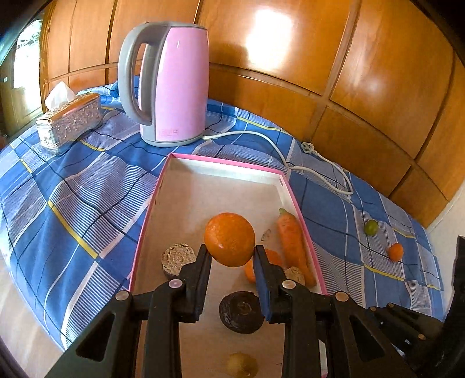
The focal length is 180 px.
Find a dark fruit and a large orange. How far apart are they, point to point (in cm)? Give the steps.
Dark fruit: pixel (239, 309), depth ~ 13.5 cm
Large orange: pixel (228, 236), depth ~ 10.3 cm
Offset in the image plane ~ 7.3 cm
Depth offset = 13.5 - 10.3 = 3.2 cm
Straight-line distance = sqrt(offset in the image plane**2 + depth offset**2) = sqrt(7.3**2 + 3.2**2) = 8.0 cm
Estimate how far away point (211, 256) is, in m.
0.11
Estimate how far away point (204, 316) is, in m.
0.14
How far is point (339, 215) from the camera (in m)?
0.30
